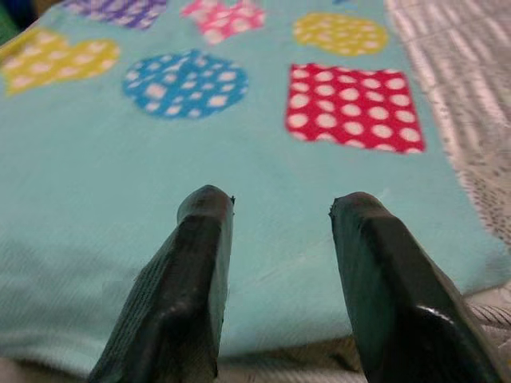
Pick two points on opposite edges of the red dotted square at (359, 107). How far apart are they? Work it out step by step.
True size ~ 13.6 cm
Edge pixels: (288, 101), (416, 113)
Apparent size = sqrt((416 - 288)**2 + (113 - 101)**2) = 129 px
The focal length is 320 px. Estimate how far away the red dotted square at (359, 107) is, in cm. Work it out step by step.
Distance from the camera = focal length * true size / apparent size = 320 * 13.6 / 129 = 33.7 cm
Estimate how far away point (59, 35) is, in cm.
39.2
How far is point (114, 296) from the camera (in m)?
0.201
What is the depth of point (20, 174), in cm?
24.5
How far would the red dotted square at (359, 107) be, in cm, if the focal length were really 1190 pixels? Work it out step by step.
Distance from the camera = focal length * true size / apparent size = 1190 * 13.6 / 129 = 125.5 cm
